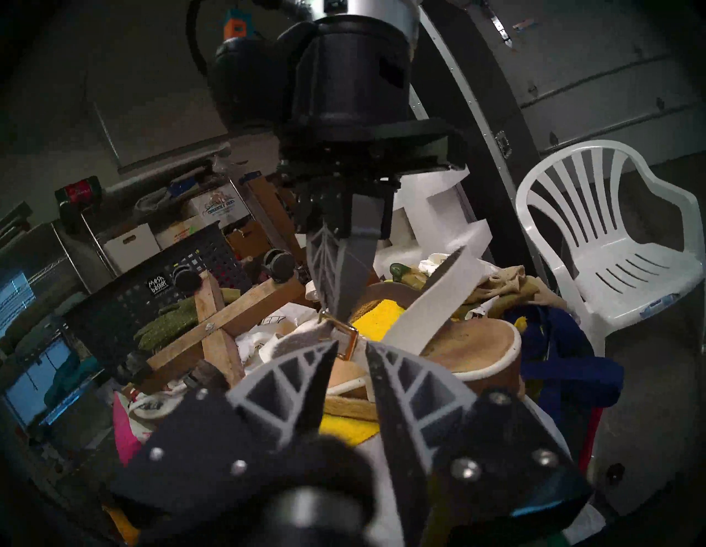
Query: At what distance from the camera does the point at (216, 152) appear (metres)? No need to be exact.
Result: About 2.2 m from the camera.
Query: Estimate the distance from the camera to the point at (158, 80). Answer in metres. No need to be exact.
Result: The camera is 2.1 m from the point at (158, 80).
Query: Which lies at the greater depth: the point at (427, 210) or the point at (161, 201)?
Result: the point at (161, 201)
